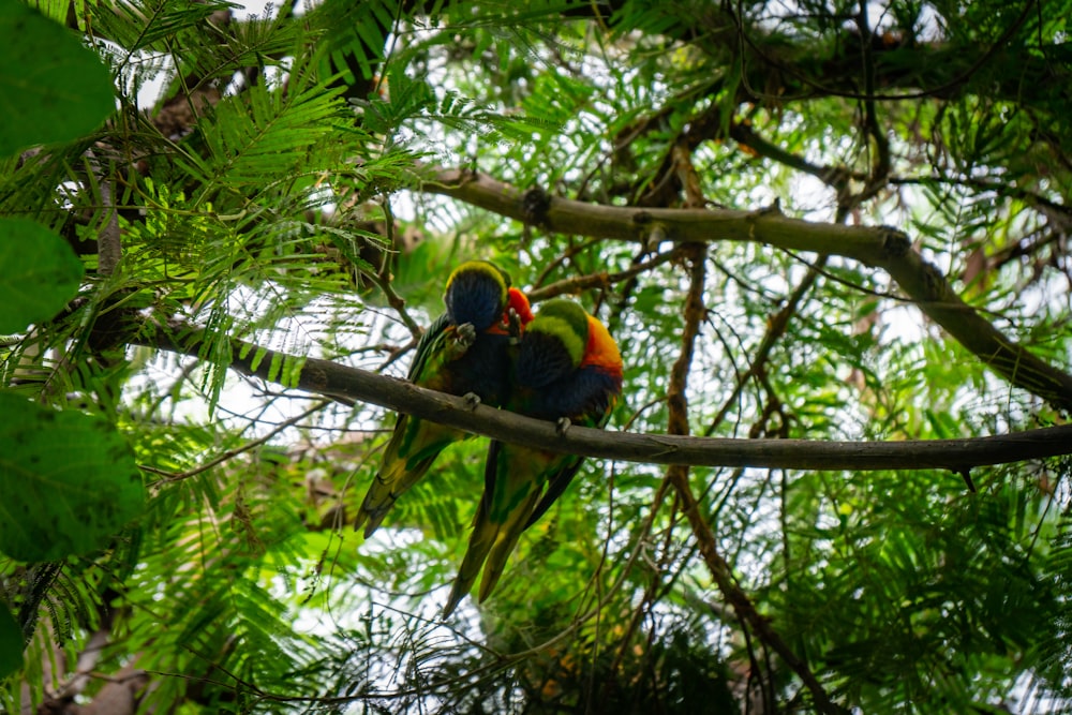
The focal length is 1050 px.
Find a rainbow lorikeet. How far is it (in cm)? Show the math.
Pixel: (539, 391)
Opposite edges: (447, 614), (589, 316)
Size in pixels = √((589 - 447)² + (614 - 316)²) = 330 px
Real size ≈ 25.0 cm
Distance = focal length · real size / size in pixels = 1050 · 25.0 / 330 = 79.5 cm
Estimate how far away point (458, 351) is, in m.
0.781
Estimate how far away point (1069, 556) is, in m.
0.727
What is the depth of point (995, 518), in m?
0.806
